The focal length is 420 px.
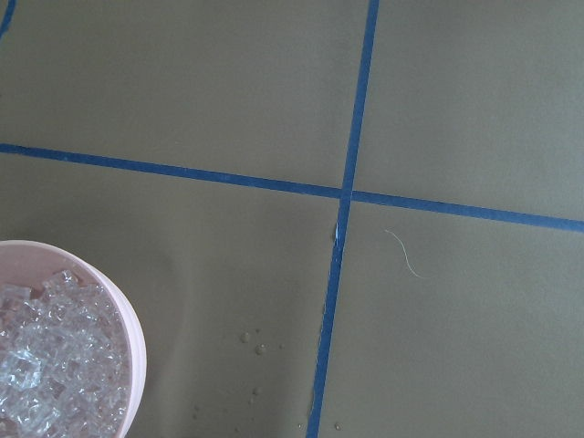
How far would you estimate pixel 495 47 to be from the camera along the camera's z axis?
1.410ft

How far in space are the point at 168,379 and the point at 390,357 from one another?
8.03 inches

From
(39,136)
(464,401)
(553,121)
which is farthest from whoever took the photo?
(39,136)

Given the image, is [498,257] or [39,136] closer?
[498,257]

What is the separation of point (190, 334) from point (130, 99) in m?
0.250

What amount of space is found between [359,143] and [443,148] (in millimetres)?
83

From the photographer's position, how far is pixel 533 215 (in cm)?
39.6

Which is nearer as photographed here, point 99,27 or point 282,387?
point 282,387

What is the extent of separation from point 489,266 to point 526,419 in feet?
0.439

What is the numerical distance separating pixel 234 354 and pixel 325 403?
0.092 metres

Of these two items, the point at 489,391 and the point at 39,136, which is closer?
the point at 489,391

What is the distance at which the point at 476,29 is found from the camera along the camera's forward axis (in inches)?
17.10

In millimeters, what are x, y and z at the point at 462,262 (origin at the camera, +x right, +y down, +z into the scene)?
(157, 42, 392)

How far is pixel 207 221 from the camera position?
41.4cm

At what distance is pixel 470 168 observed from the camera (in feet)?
1.338

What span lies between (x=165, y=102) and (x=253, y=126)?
97 millimetres

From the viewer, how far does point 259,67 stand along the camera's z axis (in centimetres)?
44.1

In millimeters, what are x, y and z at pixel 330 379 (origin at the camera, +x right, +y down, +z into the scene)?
(34, 146, 380)

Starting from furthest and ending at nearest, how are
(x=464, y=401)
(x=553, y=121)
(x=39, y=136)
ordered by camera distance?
(x=39, y=136) → (x=553, y=121) → (x=464, y=401)

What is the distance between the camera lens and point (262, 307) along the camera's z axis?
15.58 inches

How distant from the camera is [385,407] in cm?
37.3

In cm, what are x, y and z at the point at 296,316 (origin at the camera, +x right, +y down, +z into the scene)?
(0.3, 9.2, 39.2)

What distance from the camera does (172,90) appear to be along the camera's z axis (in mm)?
443
